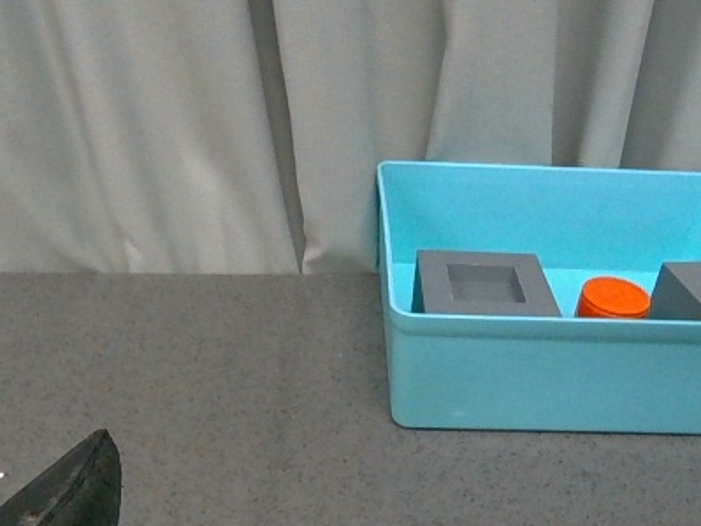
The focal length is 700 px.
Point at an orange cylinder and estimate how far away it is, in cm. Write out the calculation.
Position in the image: (610, 298)
Edge pixels: (580, 297), (649, 297)
Size in pixels = 649 - 580 = 69 px
Physical size ≈ 5.2 cm
Depth = focal length · physical size / size in pixels = 700 · 5.2 / 69 = 52.8 cm
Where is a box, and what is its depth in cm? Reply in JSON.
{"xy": [527, 373], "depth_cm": 44.7}
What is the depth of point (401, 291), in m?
0.62
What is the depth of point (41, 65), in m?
0.55
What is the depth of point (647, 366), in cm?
44.2
